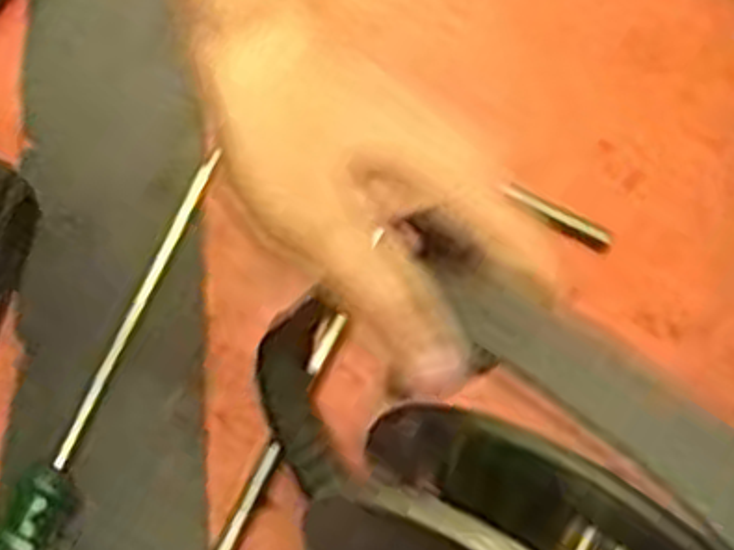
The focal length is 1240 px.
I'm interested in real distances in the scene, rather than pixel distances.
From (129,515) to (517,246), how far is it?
289 mm

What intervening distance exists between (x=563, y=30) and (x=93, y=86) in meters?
0.25

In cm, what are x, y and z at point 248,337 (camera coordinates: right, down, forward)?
(-5.8, 2.9, 59.7)

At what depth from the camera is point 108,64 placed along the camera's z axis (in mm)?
630

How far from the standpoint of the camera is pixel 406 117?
34.2 cm

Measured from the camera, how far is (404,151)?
0.34 m

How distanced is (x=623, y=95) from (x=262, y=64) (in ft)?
1.13

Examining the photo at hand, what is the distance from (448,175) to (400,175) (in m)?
0.01

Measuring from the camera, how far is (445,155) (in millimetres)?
343

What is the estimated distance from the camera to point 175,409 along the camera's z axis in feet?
1.93

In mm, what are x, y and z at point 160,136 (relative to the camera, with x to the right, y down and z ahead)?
(-106, -71, 622)

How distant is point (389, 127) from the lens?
0.34m

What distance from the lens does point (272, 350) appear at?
498 mm

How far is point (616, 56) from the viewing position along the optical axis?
25.73 inches

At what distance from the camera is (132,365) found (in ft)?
1.95

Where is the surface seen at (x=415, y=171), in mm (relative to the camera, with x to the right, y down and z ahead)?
(13, -29, 343)
